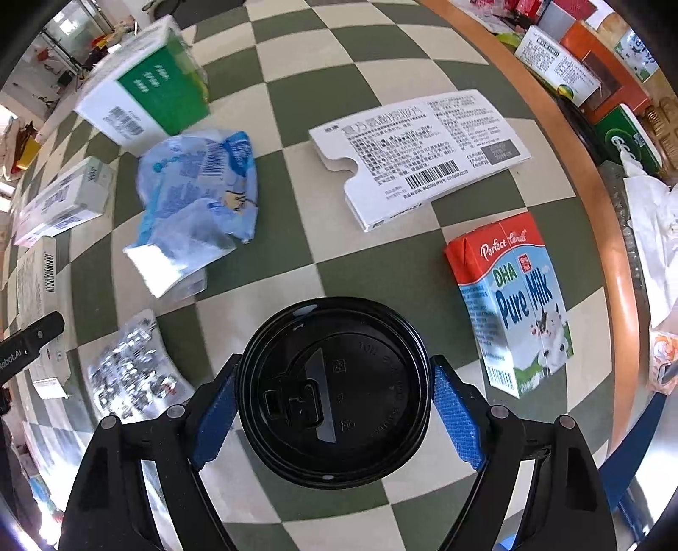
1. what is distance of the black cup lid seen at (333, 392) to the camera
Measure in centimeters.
10.7 cm, roughly.
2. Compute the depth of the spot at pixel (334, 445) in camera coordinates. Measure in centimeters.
10.3 cm from the camera.
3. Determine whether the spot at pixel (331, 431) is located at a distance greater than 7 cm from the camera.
Yes
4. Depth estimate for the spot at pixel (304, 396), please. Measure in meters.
0.106 m or so.
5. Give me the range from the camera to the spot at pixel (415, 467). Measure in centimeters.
Roughly 12.7 cm from the viewpoint.
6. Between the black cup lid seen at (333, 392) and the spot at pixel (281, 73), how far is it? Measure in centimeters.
I get 23.4 cm.
